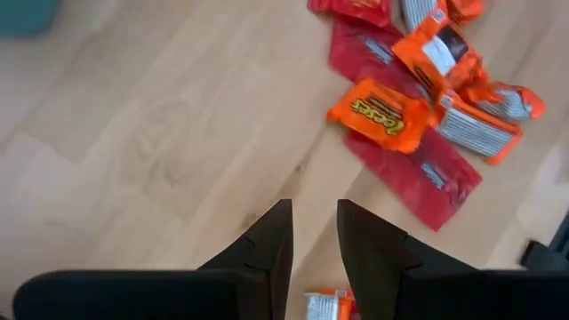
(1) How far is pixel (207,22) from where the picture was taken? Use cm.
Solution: 23.0
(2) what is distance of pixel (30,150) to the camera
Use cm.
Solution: 21.2
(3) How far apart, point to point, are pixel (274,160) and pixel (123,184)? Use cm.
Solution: 11.8
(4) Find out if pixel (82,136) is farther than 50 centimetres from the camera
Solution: No
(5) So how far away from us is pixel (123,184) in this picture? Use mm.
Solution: 219
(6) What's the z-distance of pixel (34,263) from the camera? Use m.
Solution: 0.211
